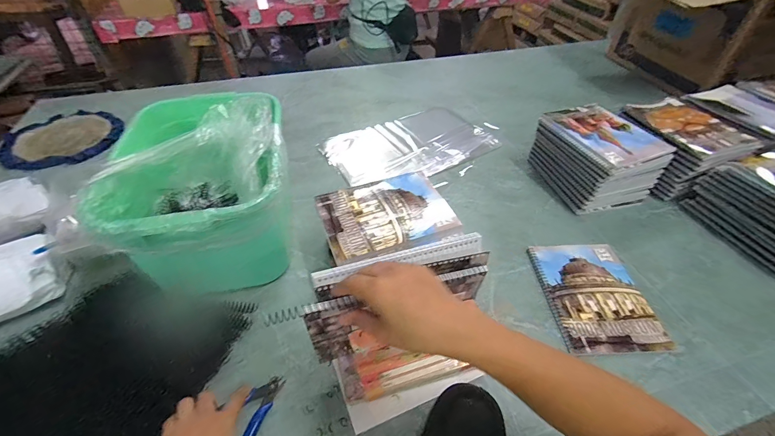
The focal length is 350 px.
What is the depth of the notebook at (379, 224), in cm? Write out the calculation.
Opposite edges: (325, 232), (448, 203)
True span ≈ 20.1 cm
Span in the image = √((448 − 325)² + (232 − 203)²) = 126 px
Depth = focal length × true span / span in the image = 350 × 20.1 / 126 = 55.8 cm
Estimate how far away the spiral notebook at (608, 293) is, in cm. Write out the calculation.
Opposite edges: (527, 249), (673, 349)
True span ≈ 28.0 cm
Span in the image = √((673 − 527)² + (349 − 249)²) = 177 px
Depth = focal length × true span / span in the image = 350 × 28.0 / 177 = 55.4 cm
